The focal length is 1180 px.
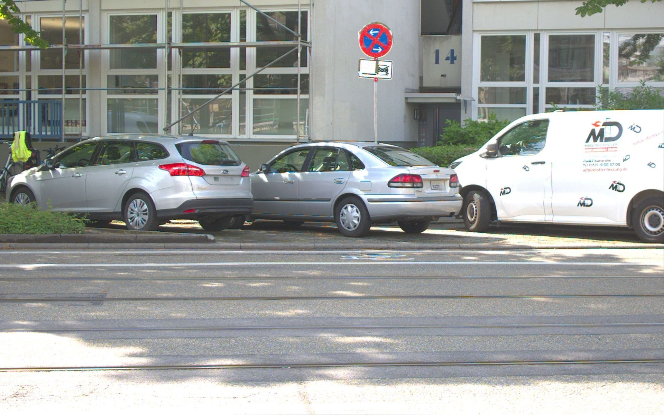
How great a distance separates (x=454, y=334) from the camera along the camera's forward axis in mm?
8975

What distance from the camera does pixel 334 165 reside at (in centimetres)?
1838

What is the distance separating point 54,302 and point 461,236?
359 inches

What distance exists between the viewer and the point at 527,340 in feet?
28.5

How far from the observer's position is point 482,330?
919cm

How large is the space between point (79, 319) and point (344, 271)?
4057 millimetres

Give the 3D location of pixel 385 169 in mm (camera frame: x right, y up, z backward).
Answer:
(810, 487, -17395)

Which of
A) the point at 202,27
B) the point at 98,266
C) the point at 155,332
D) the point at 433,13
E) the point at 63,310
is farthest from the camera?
the point at 433,13

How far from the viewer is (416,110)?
104 ft

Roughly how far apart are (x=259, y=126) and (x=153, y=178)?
9258 millimetres

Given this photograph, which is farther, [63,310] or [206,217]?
[206,217]

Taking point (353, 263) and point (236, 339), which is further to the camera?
point (353, 263)

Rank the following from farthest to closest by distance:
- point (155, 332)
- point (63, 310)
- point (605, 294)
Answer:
point (605, 294) → point (63, 310) → point (155, 332)

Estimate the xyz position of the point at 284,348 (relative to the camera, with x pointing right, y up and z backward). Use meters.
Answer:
(-0.32, -1.02, -8.40)

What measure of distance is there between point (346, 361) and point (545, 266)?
644cm

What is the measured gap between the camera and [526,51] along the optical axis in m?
36.6

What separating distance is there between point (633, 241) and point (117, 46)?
13.5 meters

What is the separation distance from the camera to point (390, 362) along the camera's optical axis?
787cm

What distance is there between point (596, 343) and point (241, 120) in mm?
18272

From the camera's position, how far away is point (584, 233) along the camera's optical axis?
19.1m

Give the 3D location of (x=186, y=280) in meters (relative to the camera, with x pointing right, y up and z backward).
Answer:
(-1.43, -0.78, -11.91)

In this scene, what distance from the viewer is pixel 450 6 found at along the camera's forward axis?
35954mm

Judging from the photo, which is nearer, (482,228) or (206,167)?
(206,167)
